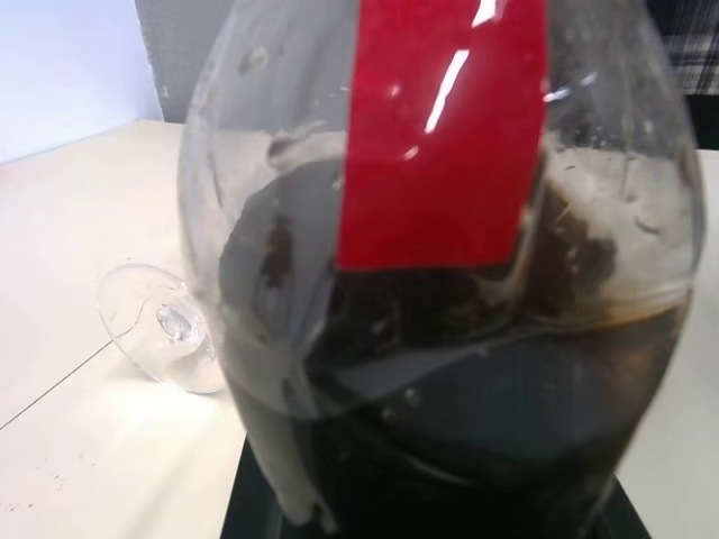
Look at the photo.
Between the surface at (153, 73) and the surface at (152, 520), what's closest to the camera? surface at (152, 520)
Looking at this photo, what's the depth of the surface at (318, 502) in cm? 7.5
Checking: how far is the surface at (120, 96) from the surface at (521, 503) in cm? 77.2
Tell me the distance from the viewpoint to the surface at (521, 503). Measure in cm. 7.4
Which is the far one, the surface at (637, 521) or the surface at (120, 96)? surface at (120, 96)
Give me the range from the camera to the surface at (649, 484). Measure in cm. 16.9
